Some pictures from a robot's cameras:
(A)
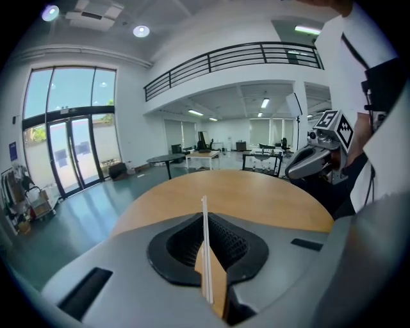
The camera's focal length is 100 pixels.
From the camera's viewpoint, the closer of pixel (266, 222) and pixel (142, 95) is pixel (266, 222).
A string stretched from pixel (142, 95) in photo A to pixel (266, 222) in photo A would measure 4.81m.
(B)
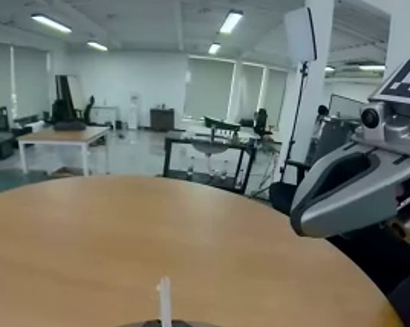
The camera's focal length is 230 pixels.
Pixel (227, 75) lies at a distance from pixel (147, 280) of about 6.28m.
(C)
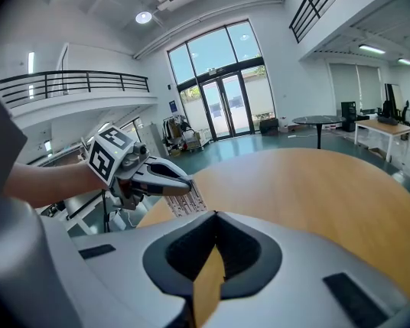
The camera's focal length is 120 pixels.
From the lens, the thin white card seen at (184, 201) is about 0.23m away.
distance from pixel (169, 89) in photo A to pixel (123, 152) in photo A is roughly 2.63m
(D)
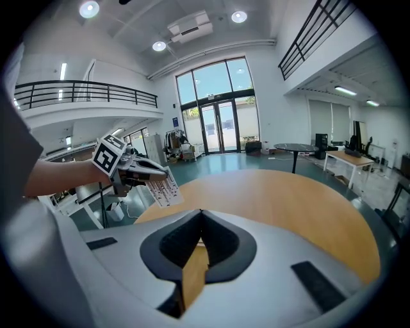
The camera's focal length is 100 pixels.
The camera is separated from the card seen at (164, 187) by 0.27m.
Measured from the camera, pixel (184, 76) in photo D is 3.49m away.
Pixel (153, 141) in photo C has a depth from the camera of 4.58m.
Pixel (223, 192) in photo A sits 0.50m from the camera.
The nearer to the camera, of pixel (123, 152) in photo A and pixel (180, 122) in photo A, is pixel (123, 152) in photo A.
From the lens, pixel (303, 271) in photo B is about 0.40m away.
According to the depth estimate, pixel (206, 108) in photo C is 3.92m from the camera.
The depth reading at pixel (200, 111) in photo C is 4.06m.
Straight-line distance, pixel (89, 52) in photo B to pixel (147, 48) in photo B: 1.52m.
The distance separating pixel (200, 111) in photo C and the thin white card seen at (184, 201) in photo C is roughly 4.33m.
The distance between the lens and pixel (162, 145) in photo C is 4.82m.
